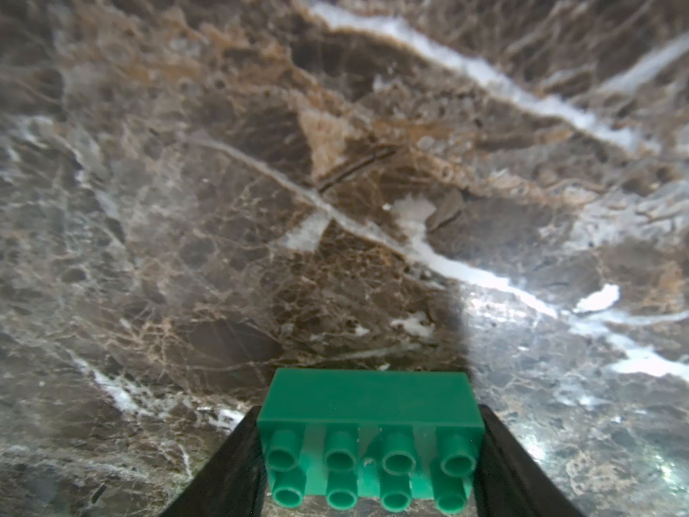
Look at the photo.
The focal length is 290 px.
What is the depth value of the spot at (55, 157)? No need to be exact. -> About 80 mm
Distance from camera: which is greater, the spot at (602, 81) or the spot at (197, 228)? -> The spot at (197, 228)
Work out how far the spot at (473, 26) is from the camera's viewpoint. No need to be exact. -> About 59 mm
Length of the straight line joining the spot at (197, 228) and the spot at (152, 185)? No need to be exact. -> About 15 mm
